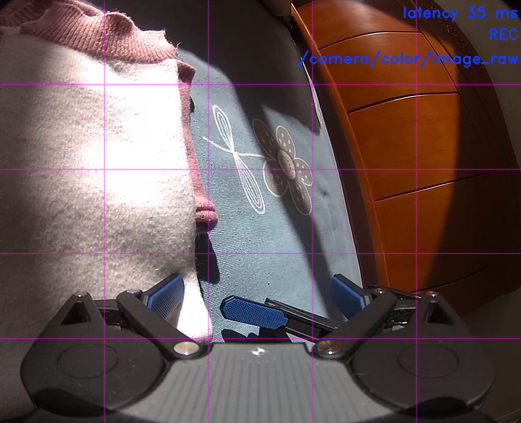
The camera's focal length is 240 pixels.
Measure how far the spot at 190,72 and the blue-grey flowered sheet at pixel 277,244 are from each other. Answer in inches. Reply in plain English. A string stretched from the spot at 190,72 to the blue-grey flowered sheet at pixel 277,244 would measure 8.2 inches.
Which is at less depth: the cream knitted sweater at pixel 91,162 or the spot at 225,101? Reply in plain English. Between the spot at 225,101 and the cream knitted sweater at pixel 91,162, the nearer to the camera turns out to be the cream knitted sweater at pixel 91,162.
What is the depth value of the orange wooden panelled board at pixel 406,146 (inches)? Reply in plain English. In camera coordinates, the orange wooden panelled board at pixel 406,146 has a depth of 21.2 inches.
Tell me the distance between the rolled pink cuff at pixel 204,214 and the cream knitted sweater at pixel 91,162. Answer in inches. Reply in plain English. The 3D distance between the rolled pink cuff at pixel 204,214 and the cream knitted sweater at pixel 91,162 comes to 3.2 inches.
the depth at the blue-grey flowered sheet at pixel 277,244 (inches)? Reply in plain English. The blue-grey flowered sheet at pixel 277,244 appears at a camera distance of 11.1 inches.
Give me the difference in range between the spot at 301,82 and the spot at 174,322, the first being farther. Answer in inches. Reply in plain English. The additional distance from the camera to the spot at 301,82, beyond the spot at 174,322, is 16.5 inches.
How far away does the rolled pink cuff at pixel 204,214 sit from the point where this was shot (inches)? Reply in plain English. Relative to the camera, the rolled pink cuff at pixel 204,214 sits at a depth of 6.3 inches.
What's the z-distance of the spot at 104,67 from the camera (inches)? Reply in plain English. From the viewpoint of this photo, the spot at 104,67 is 4.6 inches away.
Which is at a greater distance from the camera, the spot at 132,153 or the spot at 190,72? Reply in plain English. Measured from the camera, the farther of the spot at 132,153 and the spot at 190,72 is the spot at 190,72.
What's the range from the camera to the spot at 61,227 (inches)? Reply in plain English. Relative to the camera, the spot at 61,227 sits at a depth of 3.6 inches.
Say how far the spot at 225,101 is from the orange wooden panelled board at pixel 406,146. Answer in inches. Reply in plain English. The orange wooden panelled board at pixel 406,146 lies at a distance from the spot at 225,101 of about 20.3 inches.
